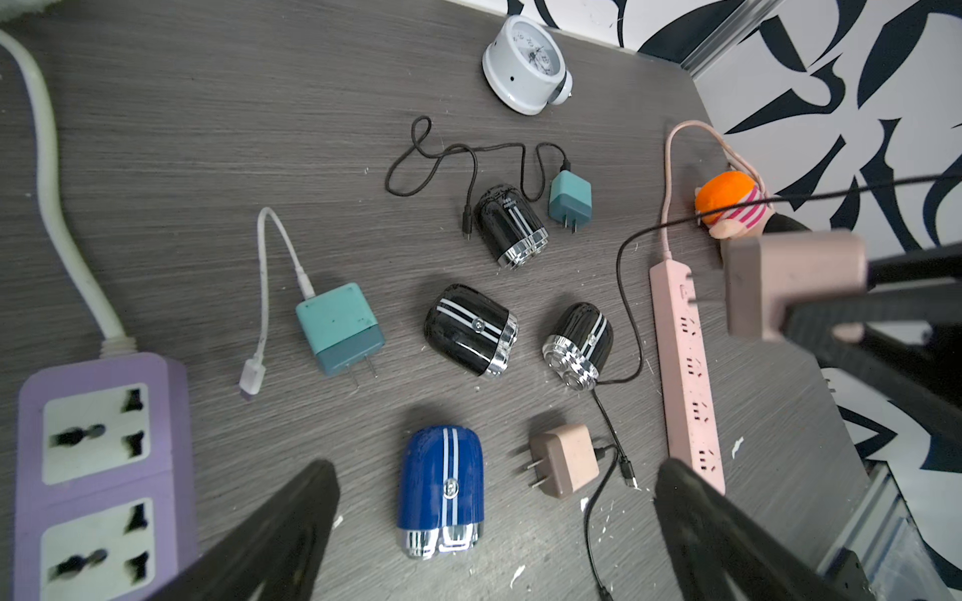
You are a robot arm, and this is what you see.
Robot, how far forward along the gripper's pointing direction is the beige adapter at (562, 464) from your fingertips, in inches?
4.4 inches forward.

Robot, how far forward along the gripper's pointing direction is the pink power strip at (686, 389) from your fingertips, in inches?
8.0 inches forward.

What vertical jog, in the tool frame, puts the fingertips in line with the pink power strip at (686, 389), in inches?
Shift 6.0 inches down.

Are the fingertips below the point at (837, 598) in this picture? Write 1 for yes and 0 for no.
0.

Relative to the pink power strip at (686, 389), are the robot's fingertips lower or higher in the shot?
The robot's fingertips are lower in the shot.

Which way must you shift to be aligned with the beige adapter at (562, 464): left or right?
That's right.

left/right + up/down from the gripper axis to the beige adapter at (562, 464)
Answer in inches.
It's 2.2 inches right and 5.5 inches down.

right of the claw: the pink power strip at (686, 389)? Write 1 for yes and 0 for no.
1

